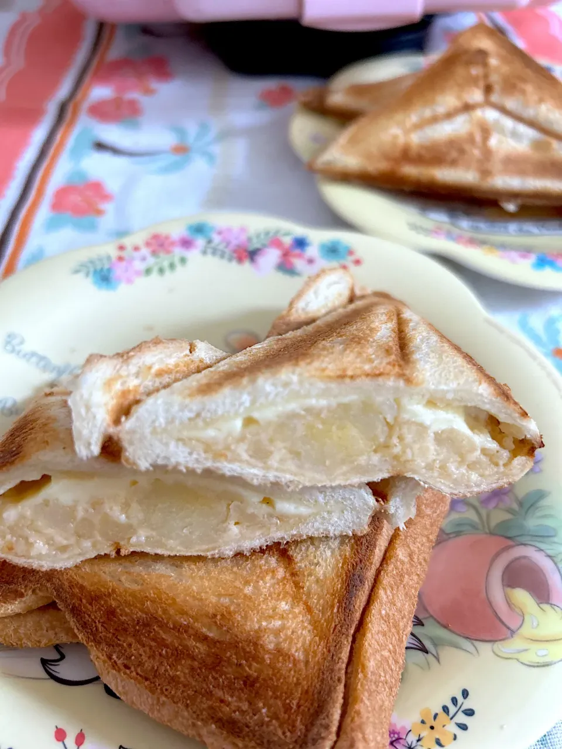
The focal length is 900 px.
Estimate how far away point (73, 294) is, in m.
0.241
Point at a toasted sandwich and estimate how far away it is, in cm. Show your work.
Pixel: (340, 411)
Edge pixels: (124, 419), (520, 407)
Size in pixels = sqrt((520 - 124)^2 + (419 - 407)^2) = 396 px
Physical size: about 8.5 cm
Depth = focal length * physical size / size in pixels = 900 * 8.5 / 396 = 19.3 cm
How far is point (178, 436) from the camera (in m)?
0.188
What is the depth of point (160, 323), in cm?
24.2
